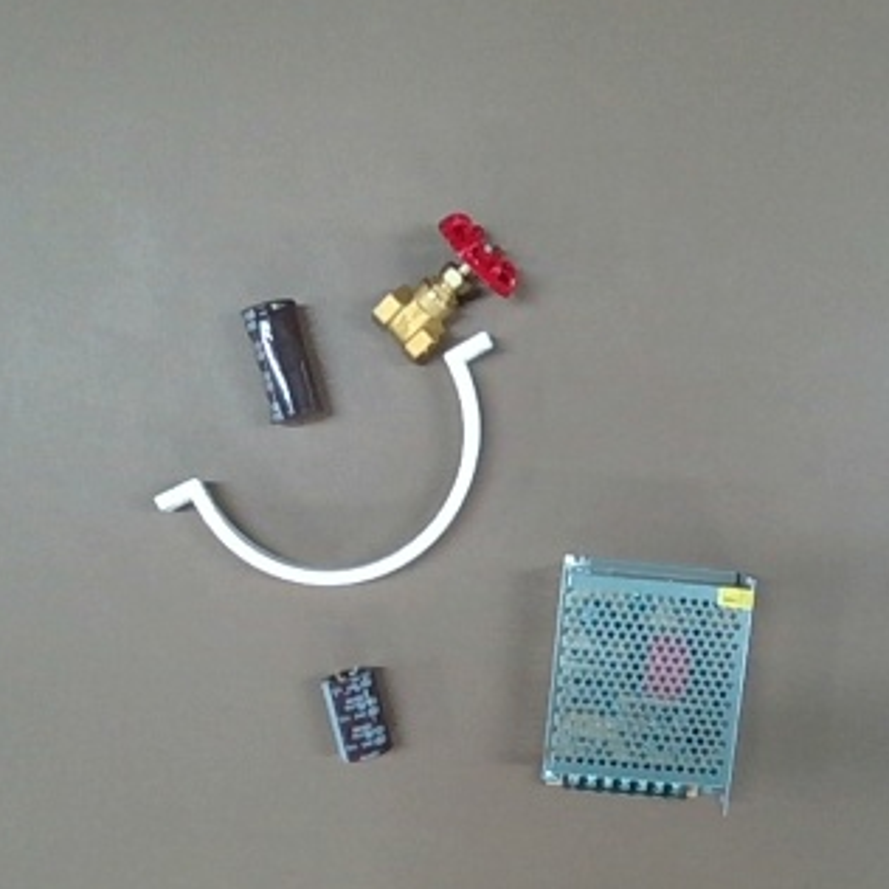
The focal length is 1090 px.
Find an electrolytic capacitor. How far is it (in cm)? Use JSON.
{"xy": [277, 330], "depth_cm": 56.8}
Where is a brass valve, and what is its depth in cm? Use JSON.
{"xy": [414, 310], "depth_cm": 56.9}
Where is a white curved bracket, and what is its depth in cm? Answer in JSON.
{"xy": [189, 493], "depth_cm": 57.9}
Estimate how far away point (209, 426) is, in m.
0.598
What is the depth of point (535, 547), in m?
0.609
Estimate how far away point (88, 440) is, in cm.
59.8
